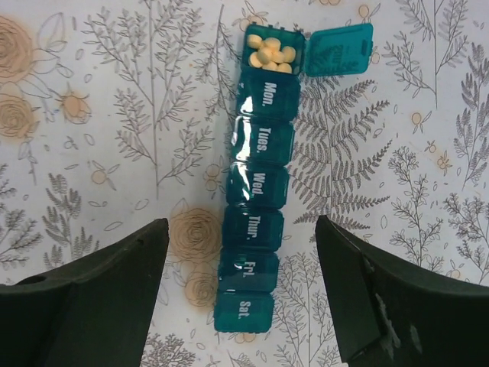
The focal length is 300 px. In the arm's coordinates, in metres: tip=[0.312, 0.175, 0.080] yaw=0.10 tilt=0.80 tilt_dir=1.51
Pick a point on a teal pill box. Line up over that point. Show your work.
Teal pill box: at (250, 228)
Spot straight below the gripper: (232, 210)
Gap right in the image ≈ 0.012 m
Gap up in the image ≈ -0.012 m
Image right, in the arm's axes = (cos(yaw), sin(yaw)) = (cos(0.10), sin(0.10)) = (0.995, 0.100)
Image up, in the arm's axes = (-sin(yaw), cos(yaw)) = (-0.100, 0.995)
Move = gap right × image right + gap up × image up = 0.012 × (0.995, 0.100) + (-0.012) × (-0.100, 0.995) = (0.013, -0.011) m
New position = tip + move = (0.312, 0.175) + (0.013, -0.011) = (0.325, 0.164) m
Distance to move = √(0.013² + (-0.011)²) = 0.017 m
Already lined up (within 0.02 m)? 0.017 < 0.02, so yes
